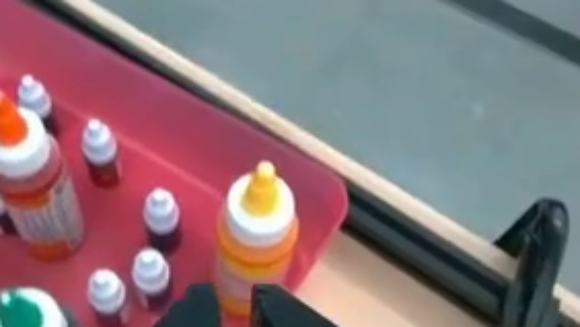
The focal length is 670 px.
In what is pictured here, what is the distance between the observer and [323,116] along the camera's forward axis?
1.492 metres

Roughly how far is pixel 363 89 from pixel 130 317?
1.256 metres

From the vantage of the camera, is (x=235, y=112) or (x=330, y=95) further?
(x=330, y=95)

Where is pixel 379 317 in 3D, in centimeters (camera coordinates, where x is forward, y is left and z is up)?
(35.4, -4.5, -8.0)

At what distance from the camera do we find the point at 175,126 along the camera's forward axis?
358mm

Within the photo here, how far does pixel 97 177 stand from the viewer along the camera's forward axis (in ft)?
1.194

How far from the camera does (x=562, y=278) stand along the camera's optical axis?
1.351 m

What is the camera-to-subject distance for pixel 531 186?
4.776 feet

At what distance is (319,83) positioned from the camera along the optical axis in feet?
5.052

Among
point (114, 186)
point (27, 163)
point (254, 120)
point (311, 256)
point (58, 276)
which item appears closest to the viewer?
point (27, 163)

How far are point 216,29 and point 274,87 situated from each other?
8.47 inches

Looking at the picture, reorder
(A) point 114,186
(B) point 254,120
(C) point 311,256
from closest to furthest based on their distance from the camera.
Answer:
(C) point 311,256
(A) point 114,186
(B) point 254,120

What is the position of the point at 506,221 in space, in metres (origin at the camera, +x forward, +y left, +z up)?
(1.400, -0.421, -0.116)

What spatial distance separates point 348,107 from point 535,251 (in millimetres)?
1173

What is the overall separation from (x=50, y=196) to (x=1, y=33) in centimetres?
13.1

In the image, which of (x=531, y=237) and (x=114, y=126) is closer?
(x=531, y=237)

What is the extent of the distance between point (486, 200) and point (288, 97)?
46.1cm

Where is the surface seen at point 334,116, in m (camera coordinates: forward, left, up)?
(1.495, -0.089, 0.101)

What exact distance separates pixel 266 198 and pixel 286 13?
56.48 inches

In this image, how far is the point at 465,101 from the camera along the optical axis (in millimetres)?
1557

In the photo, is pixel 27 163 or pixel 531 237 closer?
pixel 27 163

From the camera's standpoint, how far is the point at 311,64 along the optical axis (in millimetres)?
1567

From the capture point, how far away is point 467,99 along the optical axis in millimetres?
1561
